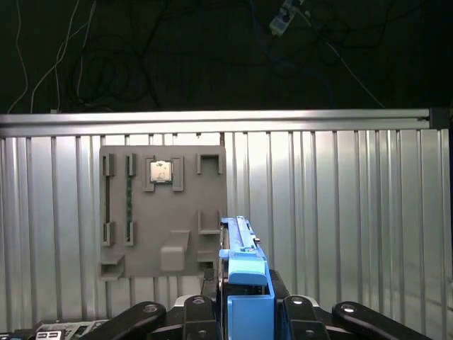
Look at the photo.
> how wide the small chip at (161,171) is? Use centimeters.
~3.4 cm
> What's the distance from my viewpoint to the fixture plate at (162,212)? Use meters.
~0.460 m
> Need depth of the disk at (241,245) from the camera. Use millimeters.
~166 mm
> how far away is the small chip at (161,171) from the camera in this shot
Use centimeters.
~44.9 cm
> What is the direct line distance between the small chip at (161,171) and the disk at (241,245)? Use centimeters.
~30.9 cm
